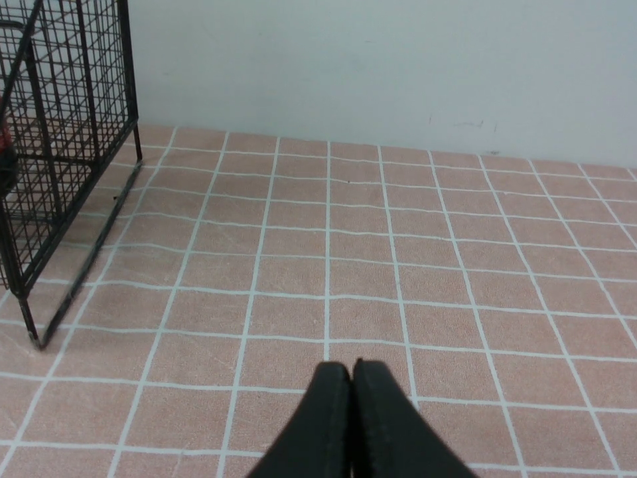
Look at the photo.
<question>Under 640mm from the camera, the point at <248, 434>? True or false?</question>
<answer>true</answer>
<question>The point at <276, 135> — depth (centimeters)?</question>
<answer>The point at <276, 135> sits about 57cm away.</answer>
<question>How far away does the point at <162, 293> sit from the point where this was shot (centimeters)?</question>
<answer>Around 36cm.</answer>
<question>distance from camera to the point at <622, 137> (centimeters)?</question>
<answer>56cm or so.</answer>
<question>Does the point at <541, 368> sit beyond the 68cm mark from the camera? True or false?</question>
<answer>false</answer>
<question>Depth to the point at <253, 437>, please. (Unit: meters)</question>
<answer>It's about 0.28m away.</answer>
